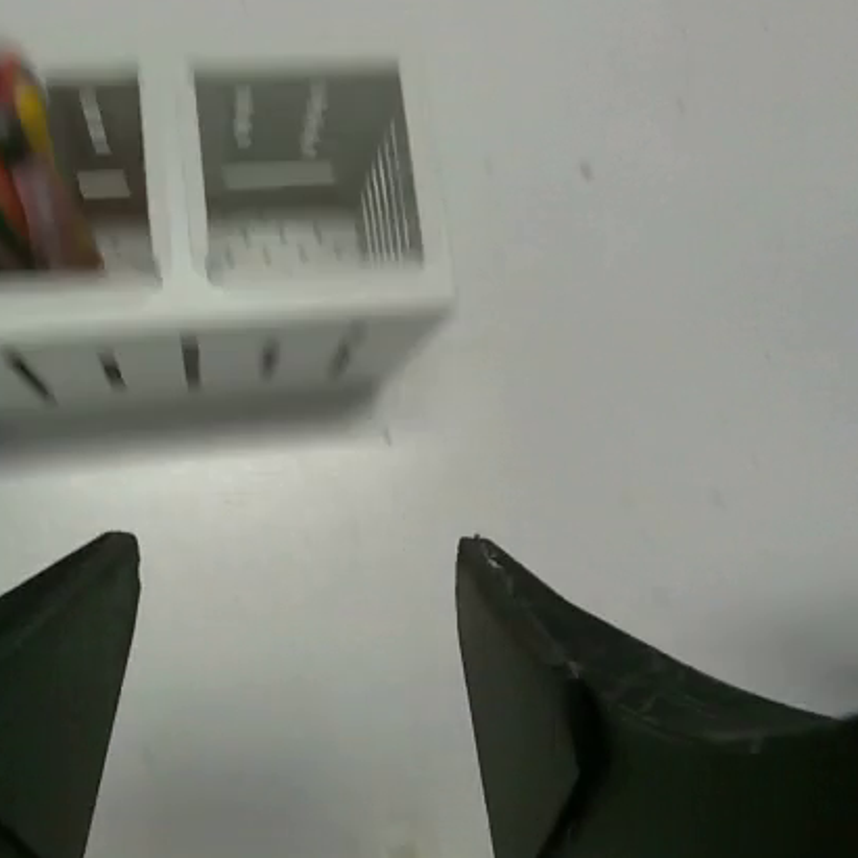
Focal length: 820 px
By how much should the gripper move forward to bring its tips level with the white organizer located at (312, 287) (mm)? 138 mm from the fingertips.
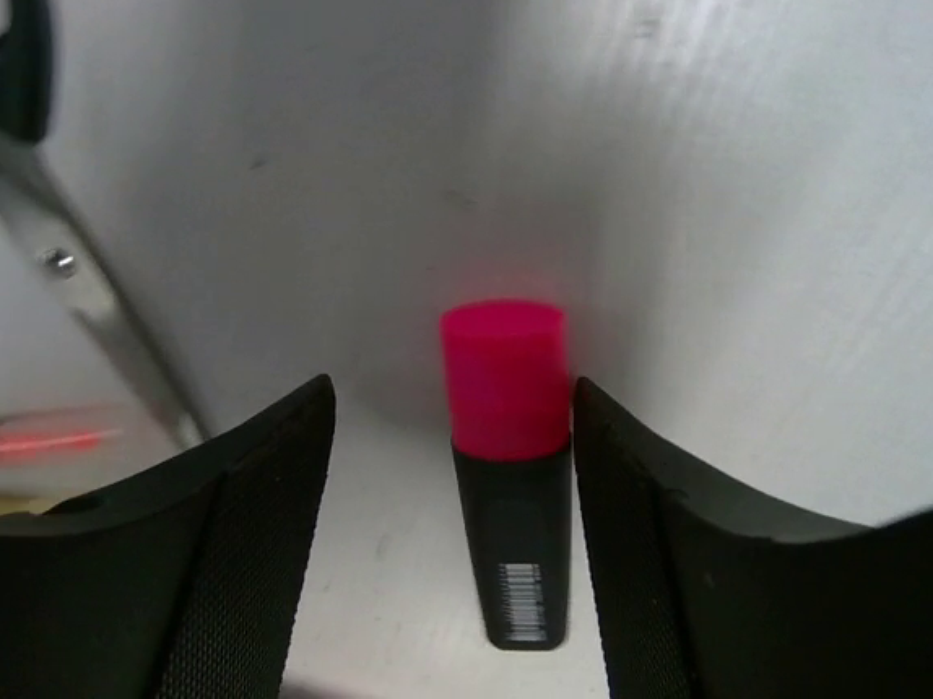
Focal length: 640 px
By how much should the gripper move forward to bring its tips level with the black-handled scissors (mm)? 31 mm from the fingertips.
